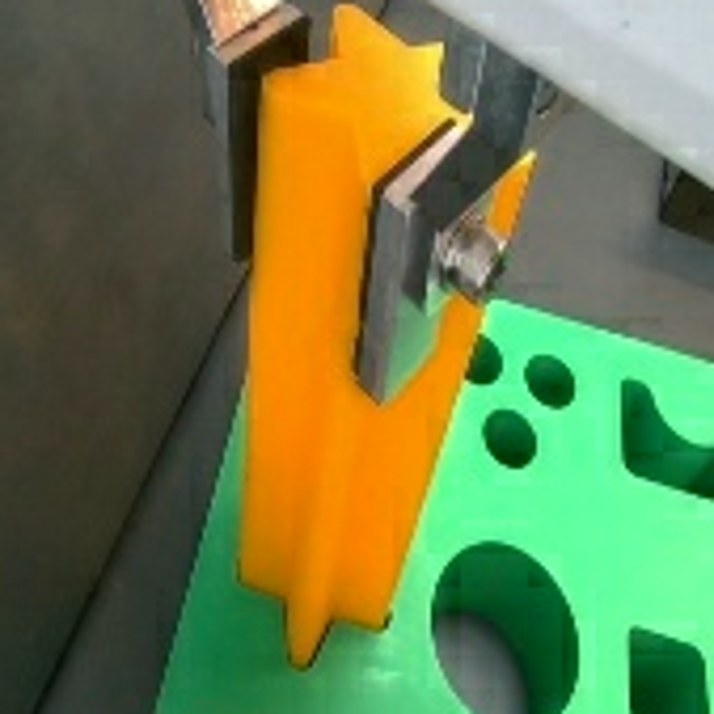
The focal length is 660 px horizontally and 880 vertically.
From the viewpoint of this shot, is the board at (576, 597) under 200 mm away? No
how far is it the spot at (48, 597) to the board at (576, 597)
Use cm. Best guess: 20.3 cm.
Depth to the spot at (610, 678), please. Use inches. Looks like 9.2 in.
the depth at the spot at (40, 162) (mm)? It's roughly 268 mm from the lens.
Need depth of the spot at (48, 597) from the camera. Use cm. I'd estimate 25.1 cm.
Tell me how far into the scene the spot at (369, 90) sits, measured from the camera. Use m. Roughly 0.131 m.
